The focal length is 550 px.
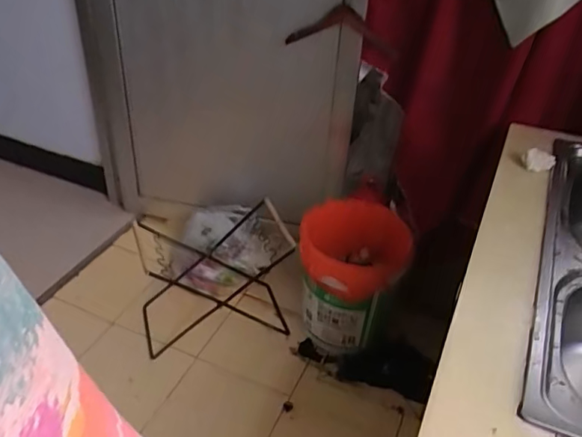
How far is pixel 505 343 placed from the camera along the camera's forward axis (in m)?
0.681

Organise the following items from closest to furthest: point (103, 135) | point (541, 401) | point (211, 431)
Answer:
point (541, 401) < point (211, 431) < point (103, 135)

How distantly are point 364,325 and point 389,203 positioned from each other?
1.160 ft

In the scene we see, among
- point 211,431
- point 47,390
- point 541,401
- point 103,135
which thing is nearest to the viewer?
point 47,390

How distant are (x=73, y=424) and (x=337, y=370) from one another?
1411 millimetres

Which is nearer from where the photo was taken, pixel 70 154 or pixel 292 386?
pixel 292 386

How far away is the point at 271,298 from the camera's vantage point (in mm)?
1731

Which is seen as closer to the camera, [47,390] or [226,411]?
[47,390]

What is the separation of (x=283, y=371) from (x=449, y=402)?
38.14 inches

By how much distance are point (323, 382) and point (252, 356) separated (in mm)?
210

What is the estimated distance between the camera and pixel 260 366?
1533 mm

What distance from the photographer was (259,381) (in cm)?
151.9

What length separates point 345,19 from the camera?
1.289 meters

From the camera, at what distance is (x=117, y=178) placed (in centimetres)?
193.4

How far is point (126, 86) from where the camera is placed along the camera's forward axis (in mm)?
1713

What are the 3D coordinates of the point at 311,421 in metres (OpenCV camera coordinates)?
(0.054, 0.534, 1.449)

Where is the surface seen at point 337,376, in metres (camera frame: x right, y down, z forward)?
(0.133, 0.449, 1.572)

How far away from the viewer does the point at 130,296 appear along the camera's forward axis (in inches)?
68.93

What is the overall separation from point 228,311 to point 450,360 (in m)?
0.951

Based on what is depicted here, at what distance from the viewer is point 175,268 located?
5.659ft

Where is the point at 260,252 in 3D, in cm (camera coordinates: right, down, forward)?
(-9.1, 10.2, 165.9)

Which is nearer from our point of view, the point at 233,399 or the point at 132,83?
the point at 233,399

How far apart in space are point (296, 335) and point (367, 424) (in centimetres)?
33.8
